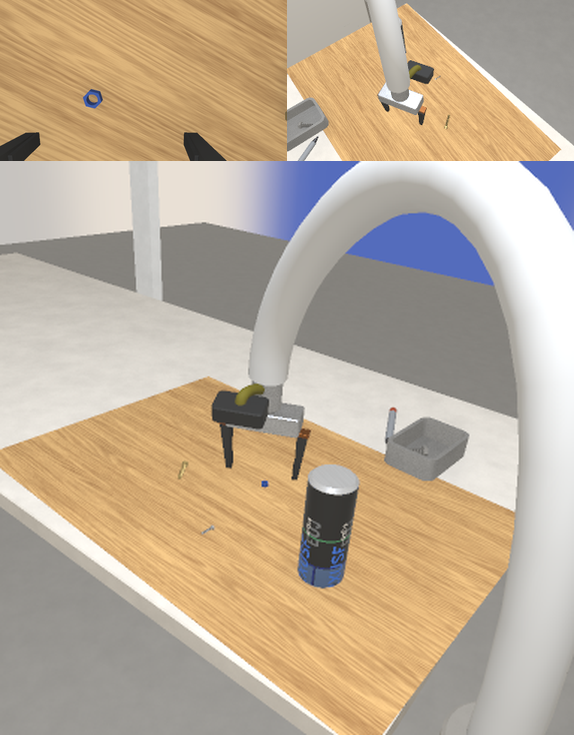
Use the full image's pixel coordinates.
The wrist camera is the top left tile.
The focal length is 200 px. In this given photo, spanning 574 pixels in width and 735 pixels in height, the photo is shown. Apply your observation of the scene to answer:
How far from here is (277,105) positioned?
12.5 centimetres

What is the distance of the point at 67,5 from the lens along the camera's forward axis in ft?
0.366

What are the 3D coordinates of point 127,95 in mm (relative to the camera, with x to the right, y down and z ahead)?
(-9, 9, 123)

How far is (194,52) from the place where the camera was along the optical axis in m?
0.118

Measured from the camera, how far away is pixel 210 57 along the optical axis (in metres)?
0.119

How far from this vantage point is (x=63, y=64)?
0.119 m

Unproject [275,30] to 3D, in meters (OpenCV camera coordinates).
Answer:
(0.075, -0.029, 0.115)

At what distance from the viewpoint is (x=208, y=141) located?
0.130 m

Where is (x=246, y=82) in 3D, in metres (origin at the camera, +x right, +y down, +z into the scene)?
(0.062, 0.001, 0.122)

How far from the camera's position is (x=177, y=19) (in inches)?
4.48

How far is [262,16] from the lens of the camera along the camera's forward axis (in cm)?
11.4

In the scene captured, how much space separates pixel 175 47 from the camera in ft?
0.384
